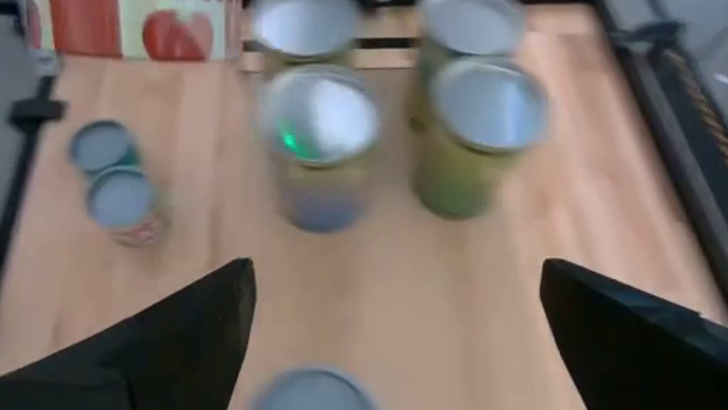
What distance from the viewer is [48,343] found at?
424 mm

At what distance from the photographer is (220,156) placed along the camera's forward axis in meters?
0.523

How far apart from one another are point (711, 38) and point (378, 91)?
85.39 inches

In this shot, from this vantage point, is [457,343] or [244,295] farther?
[457,343]

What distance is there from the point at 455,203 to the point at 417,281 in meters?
0.059

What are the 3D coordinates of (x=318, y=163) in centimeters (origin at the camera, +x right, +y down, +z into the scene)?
(-2.5, -2.2, 25.0)

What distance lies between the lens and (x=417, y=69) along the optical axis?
1.107ft

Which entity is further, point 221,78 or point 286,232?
point 221,78

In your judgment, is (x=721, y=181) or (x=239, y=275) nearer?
(x=239, y=275)

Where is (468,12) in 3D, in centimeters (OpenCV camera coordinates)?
(7.0, -12.8, 30.7)

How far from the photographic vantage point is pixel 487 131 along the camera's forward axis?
0.264 m

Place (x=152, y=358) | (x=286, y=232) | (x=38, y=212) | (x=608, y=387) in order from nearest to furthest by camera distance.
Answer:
(x=152, y=358) < (x=608, y=387) < (x=286, y=232) < (x=38, y=212)

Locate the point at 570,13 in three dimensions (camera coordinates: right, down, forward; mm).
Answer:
(300, -277, 669)

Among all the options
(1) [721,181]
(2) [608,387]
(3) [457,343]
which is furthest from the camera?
(1) [721,181]

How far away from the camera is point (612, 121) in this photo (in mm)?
583

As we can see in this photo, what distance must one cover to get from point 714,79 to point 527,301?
2.022 metres

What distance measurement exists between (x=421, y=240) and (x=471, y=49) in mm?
132

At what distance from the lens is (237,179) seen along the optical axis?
1.677ft

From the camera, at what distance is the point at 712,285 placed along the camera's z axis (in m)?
0.493

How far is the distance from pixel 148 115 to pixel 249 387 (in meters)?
0.385

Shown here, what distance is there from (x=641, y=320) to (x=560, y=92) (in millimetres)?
587

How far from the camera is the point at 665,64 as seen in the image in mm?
685

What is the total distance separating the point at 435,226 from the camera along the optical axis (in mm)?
338
